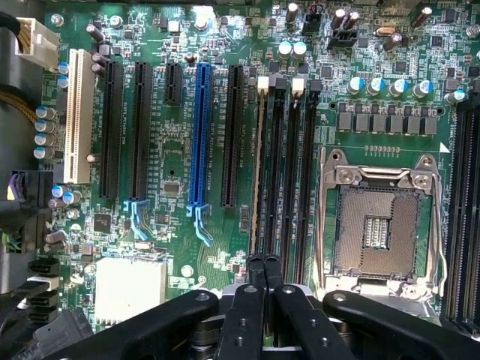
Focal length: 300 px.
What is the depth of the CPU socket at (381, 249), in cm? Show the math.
Physical size ≈ 8.1 cm
Opposite edges: (379, 295), (385, 167)
Apparent size = √((385 − 379)² + (295 − 167)²) = 128 px
Distance = focal length × physical size / apparent size = 300 × 8.1 / 128 = 19.0 cm
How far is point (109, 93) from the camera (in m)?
0.191
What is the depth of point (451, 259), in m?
0.183
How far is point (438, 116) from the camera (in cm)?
18.4
